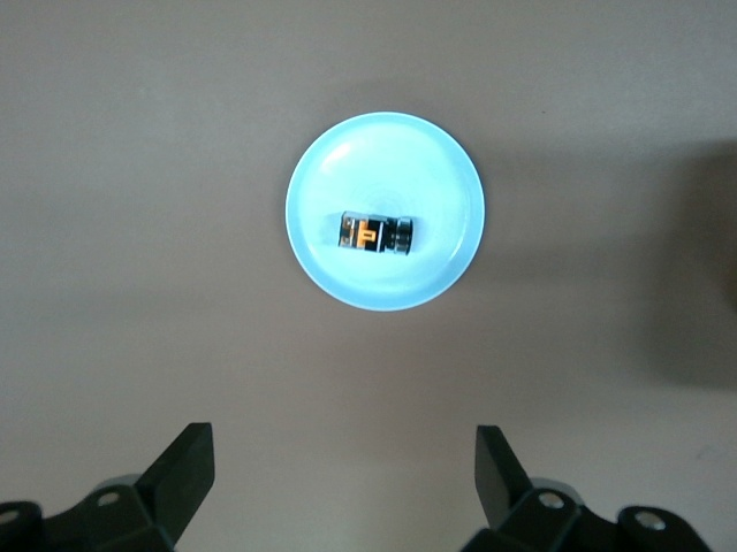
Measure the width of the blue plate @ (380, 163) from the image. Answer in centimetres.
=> Around 18.5 cm across.
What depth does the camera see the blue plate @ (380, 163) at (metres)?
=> 0.417 m or so.
